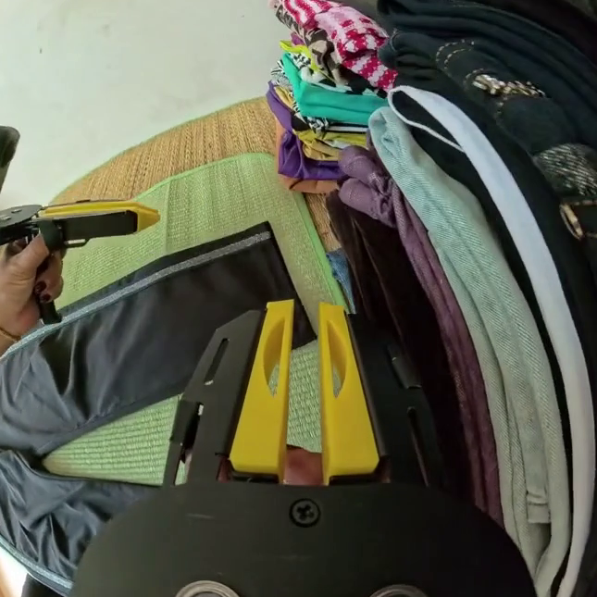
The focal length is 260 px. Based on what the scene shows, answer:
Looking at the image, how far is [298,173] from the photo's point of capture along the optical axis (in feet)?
0.86

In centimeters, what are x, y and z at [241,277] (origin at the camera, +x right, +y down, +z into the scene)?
(-5.9, -2.2, 26.3)

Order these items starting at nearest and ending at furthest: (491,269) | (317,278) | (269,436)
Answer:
(269,436)
(491,269)
(317,278)

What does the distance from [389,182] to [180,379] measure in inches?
9.31

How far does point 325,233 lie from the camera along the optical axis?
279 millimetres

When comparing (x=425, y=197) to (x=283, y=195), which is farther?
(x=283, y=195)

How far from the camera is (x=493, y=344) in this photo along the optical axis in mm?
94

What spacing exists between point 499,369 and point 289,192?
0.29m

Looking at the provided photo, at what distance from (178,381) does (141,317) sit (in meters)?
0.09

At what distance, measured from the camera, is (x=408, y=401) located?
71 millimetres

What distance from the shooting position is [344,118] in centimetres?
21.5

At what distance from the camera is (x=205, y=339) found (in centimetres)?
23.9

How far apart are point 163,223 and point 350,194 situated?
0.28 meters

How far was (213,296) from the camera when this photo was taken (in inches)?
10.15

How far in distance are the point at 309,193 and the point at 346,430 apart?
0.968ft

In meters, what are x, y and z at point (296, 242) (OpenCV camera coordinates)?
(-0.002, -0.061, 0.276)

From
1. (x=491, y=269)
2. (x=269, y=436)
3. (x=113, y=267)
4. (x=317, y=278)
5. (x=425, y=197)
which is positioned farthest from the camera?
(x=113, y=267)

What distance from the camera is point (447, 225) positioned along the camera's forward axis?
0.353 ft

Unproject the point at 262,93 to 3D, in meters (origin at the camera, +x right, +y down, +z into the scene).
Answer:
(-0.083, -0.454, 0.470)

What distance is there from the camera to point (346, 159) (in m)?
0.15

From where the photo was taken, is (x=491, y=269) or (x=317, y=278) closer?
(x=491, y=269)

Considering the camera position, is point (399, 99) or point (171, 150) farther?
point (171, 150)

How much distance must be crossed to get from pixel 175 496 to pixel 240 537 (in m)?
0.02
